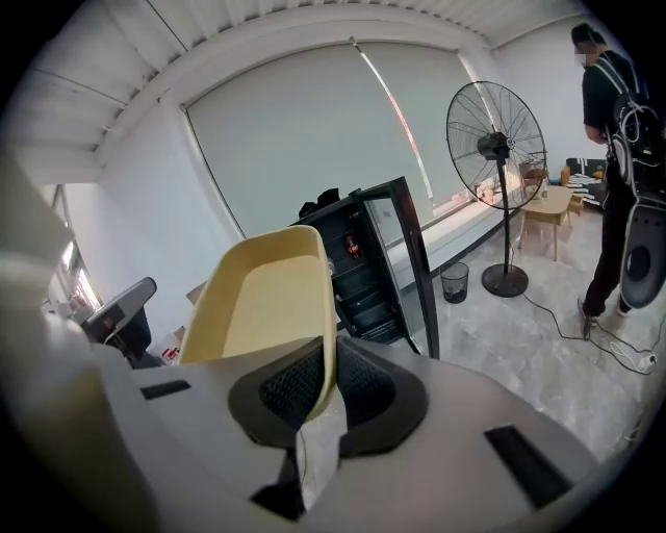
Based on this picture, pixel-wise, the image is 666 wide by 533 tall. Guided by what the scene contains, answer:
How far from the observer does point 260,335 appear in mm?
153

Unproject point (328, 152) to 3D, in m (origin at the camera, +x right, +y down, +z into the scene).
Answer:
(-0.043, -0.857, 1.067)

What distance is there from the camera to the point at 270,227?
3.863 ft

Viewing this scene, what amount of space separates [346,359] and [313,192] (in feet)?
4.062

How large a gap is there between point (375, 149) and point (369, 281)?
1.062 meters

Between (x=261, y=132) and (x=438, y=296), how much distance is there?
188.1 centimetres

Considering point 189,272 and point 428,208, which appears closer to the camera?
point 189,272

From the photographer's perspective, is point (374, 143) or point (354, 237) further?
point (374, 143)

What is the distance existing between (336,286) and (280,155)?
105.2cm

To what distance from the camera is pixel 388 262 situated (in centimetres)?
69.9

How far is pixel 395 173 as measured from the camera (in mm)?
1192

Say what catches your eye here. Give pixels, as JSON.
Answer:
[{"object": "person", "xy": [610, 126]}, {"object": "container", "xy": [272, 303]}]

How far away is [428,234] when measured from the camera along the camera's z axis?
4.230 feet

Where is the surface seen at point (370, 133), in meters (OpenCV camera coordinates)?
(0.302, -1.060, 1.053)

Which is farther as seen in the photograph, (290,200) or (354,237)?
(290,200)

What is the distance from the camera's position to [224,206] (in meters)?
1.036

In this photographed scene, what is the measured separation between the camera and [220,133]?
86.0 centimetres

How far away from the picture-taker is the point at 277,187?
109.5 cm
